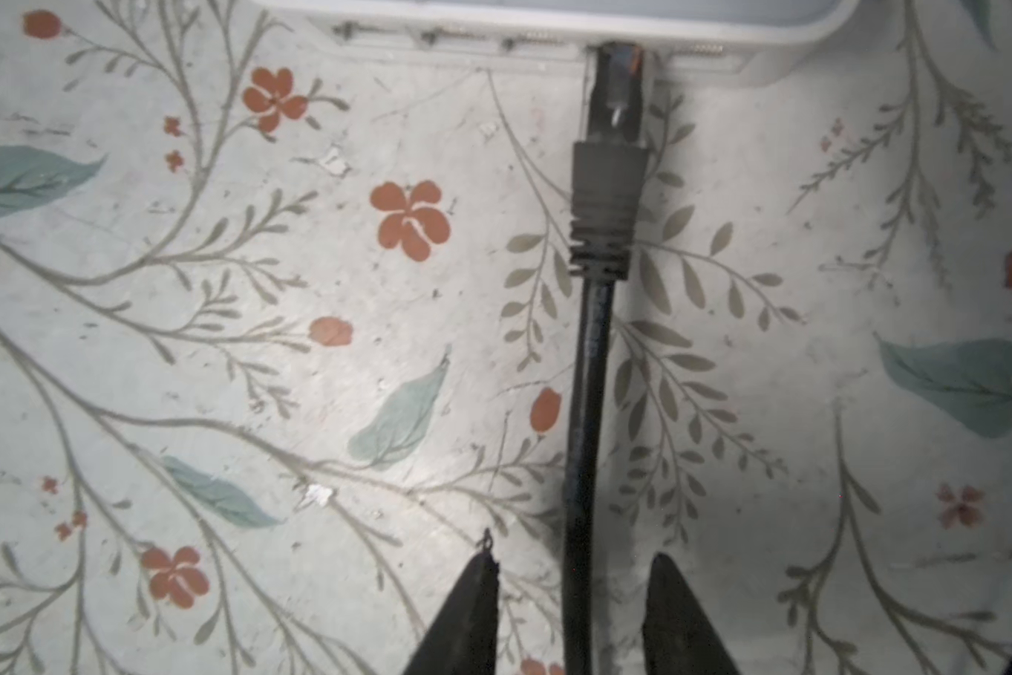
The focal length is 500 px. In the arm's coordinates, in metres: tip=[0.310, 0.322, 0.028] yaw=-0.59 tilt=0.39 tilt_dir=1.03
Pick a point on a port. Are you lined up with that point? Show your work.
Port: pixel (615, 46)
Where the gripper would land: (568, 555)
Offset right in the image ≈ 0.009 m
Offset up in the image ≈ 0.090 m
Image right, in the arm's axes = (cos(yaw), sin(yaw)) = (cos(-0.59), sin(-0.59)) = (0.831, -0.556)
Image up, in the arm's axes = (-sin(yaw), cos(yaw)) = (0.556, 0.831)
Move = offset right * image right + offset up * image up = 0.009 * (0.831, -0.556) + 0.090 * (0.556, 0.831) = (0.058, 0.070) m
Goal = tip + move = (0.310, 0.322) + (0.058, 0.070) = (0.368, 0.392) m
Length of the move = sqrt(0.058^2 + 0.070^2) = 0.091 m
Lined up (within 0.02 m)? 0.091 >= 0.02, so no
